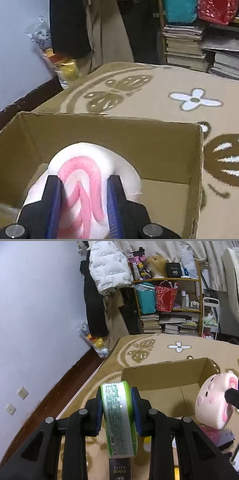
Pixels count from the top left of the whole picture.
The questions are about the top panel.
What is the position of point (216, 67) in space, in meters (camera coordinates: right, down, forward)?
(0.485, -0.254, 1.156)

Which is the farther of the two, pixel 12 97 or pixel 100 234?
pixel 12 97

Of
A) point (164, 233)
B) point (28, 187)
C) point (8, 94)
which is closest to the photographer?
point (164, 233)

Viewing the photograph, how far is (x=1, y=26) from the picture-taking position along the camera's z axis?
42.85 inches

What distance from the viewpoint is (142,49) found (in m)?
1.315

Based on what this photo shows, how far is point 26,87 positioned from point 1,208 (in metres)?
1.232

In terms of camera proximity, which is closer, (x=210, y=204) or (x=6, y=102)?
(x=210, y=204)

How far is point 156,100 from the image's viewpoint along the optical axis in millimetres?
522

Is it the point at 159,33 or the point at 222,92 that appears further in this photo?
the point at 159,33

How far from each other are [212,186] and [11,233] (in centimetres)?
31.9

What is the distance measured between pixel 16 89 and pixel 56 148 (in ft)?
3.481

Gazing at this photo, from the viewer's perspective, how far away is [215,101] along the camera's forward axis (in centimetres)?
49.7

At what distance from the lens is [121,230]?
3.26 inches

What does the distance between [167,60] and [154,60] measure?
0.114 metres

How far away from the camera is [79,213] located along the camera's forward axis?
122mm

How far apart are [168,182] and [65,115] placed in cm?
17.2

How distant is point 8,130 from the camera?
1.019 feet

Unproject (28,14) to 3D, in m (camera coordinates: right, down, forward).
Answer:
(-0.467, -0.557, 1.180)

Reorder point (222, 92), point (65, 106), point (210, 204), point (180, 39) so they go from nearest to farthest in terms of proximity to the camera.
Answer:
1. point (210, 204)
2. point (222, 92)
3. point (65, 106)
4. point (180, 39)

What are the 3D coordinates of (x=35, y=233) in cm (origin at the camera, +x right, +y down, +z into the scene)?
(-2.8, 3.9, 7.6)

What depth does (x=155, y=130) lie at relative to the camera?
29.5 centimetres

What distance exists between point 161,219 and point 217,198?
0.086 m

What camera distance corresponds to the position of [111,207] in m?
0.102
